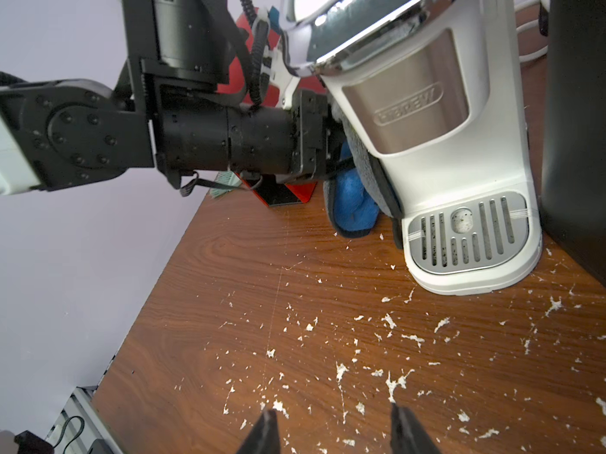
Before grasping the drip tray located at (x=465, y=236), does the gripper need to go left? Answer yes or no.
No.

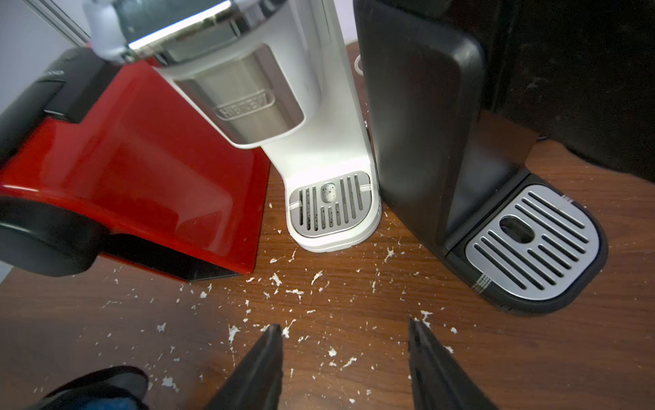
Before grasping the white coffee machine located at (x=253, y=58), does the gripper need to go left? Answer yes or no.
Yes.

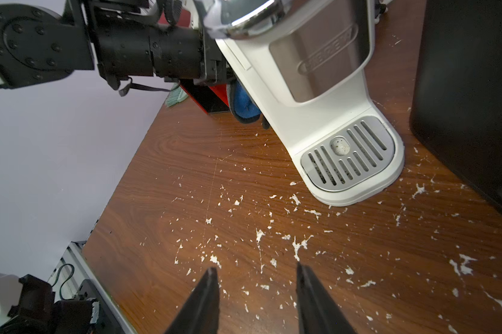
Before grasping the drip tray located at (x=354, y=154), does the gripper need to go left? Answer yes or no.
No.

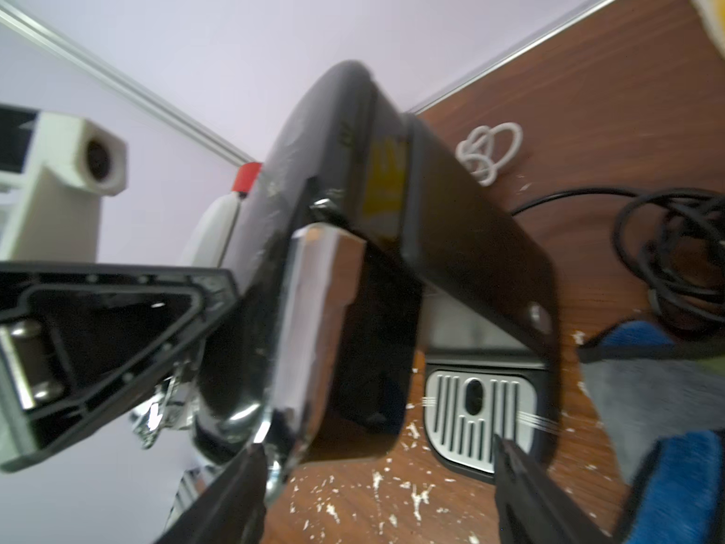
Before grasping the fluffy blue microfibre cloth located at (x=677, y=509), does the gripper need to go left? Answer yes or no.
No.

